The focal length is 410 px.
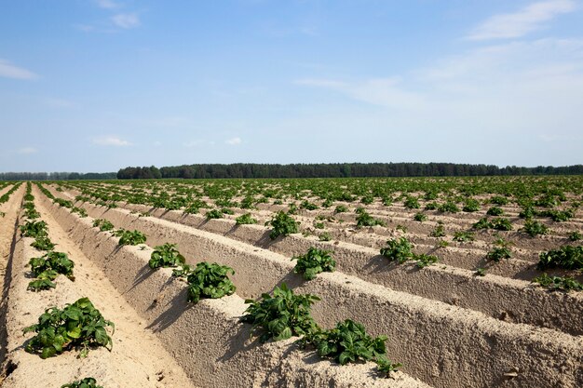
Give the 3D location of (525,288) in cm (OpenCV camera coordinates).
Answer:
(468, 190, 823)

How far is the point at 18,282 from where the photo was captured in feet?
33.7

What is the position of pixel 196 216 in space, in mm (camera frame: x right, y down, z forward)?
(-4915, 1151, 21203)

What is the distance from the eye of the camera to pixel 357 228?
15.9 m

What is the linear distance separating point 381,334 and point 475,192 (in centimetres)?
2472

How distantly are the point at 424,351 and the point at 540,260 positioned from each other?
498 centimetres

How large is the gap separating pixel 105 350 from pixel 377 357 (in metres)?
4.66

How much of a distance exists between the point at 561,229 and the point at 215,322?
1315 centimetres

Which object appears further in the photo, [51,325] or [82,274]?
[82,274]

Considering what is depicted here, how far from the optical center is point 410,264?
10.4 m

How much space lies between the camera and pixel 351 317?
8.55m

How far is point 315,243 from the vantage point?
13.3 meters

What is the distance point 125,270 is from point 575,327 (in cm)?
1178

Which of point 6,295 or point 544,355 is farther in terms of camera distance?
point 6,295

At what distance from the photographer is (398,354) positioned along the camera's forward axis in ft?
24.9

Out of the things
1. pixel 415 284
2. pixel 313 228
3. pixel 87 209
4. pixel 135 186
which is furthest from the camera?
pixel 135 186

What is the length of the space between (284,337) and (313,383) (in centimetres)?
108

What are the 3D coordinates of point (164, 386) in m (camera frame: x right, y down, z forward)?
(-2.21, 3.34, 7.14)

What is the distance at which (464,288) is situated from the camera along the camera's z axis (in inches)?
357

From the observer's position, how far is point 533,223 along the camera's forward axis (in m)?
13.9

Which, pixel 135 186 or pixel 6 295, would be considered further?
pixel 135 186

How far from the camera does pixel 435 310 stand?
7449mm

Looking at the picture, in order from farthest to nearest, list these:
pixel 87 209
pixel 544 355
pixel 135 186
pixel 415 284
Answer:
pixel 135 186 → pixel 87 209 → pixel 415 284 → pixel 544 355
